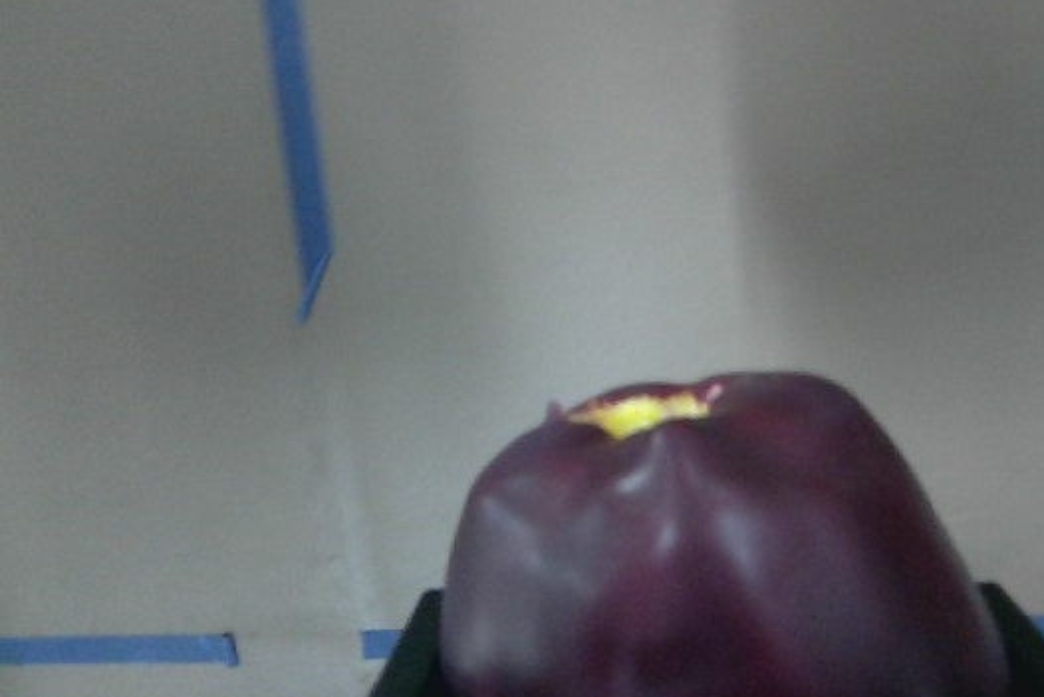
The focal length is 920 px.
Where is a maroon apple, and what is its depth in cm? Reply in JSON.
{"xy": [707, 568], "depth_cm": 12.3}
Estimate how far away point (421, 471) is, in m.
0.31
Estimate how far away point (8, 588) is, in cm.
33.3
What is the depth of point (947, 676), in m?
0.12
